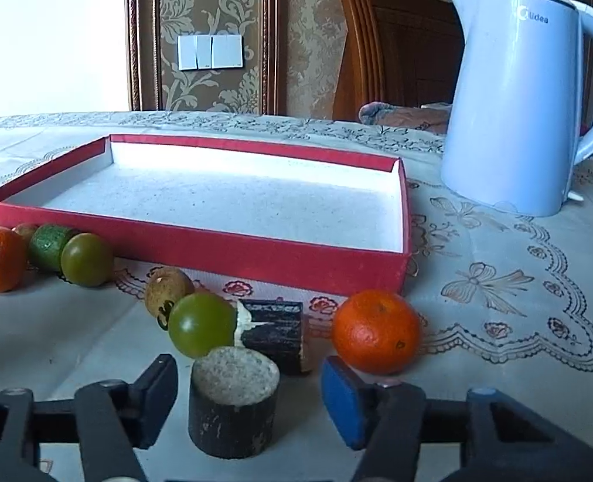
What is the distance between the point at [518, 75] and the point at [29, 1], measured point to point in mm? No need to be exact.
1029
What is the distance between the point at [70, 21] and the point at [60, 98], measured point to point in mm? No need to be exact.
198
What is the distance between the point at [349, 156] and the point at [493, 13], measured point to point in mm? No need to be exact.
217
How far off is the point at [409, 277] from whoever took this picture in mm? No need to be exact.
285
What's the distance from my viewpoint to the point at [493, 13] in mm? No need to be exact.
367
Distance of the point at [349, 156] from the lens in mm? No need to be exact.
415
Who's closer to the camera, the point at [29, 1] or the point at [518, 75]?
point at [518, 75]
